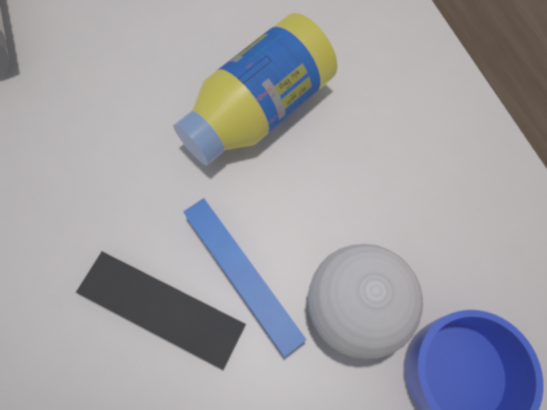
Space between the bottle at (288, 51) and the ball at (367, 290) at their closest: 8.1 centimetres
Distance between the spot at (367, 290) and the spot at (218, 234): 9.3 centimetres
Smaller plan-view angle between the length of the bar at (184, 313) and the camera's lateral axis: 26°
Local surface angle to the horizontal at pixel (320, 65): 58°
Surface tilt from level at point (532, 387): 88°
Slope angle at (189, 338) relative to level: 0°
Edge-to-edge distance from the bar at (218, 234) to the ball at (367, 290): 0.9 centimetres
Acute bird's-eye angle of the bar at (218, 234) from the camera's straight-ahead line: 36°
